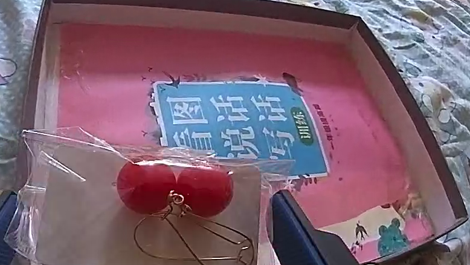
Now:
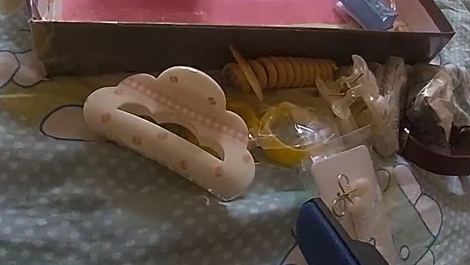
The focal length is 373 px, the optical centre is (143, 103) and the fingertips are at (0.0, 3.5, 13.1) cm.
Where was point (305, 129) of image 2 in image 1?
out of view
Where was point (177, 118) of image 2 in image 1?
out of view
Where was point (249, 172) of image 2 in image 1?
out of view
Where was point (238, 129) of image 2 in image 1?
out of view
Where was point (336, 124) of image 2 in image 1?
out of view
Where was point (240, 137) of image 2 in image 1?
out of view
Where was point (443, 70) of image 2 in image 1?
[449, 250]
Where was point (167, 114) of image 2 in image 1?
out of view
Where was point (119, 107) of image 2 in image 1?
out of view
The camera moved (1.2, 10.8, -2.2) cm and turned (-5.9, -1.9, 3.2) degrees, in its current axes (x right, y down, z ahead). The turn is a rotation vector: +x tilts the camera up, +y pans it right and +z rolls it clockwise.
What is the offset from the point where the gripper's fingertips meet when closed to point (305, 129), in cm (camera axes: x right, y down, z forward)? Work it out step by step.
In image 1: out of view, so can't triangulate
Estimated depth ~ 17.7 cm
Right of the camera ~ 8.2 cm
Down from the camera ~ 1.4 cm
Offset = (right, down, depth) - fingertips = (8.2, 1.4, 17.7) - (0.0, 3.5, 13.1) = (8.2, -2.1, 4.6) cm
Between the fingers? no
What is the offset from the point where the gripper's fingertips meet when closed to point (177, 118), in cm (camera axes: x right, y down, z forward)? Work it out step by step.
In image 1: out of view, so can't triangulate
Estimated depth ~ 15.5 cm
Right of the camera = (x - centre x) * depth / focal length = (177 - 143) * 15.5 / 373 = 1.4 cm
Down from the camera = (y - centre y) * depth / focal length = (118 - 103) * 15.5 / 373 = 0.6 cm
Offset = (right, down, depth) - fingertips = (1.4, 0.6, 15.5) - (0.0, 3.5, 13.1) = (1.4, -2.9, 2.4) cm
Between the fingers? no
